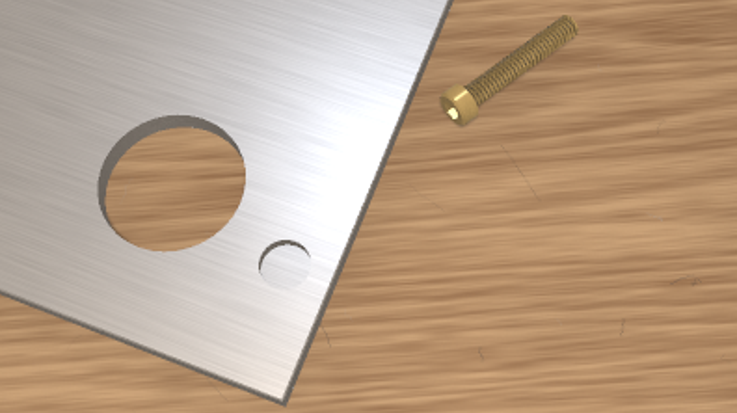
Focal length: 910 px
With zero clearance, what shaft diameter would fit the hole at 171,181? 0.05 meters
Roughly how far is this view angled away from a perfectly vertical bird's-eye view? 23°
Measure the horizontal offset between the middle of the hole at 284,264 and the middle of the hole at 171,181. 0.05 meters
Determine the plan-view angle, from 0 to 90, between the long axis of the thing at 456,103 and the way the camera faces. 55°
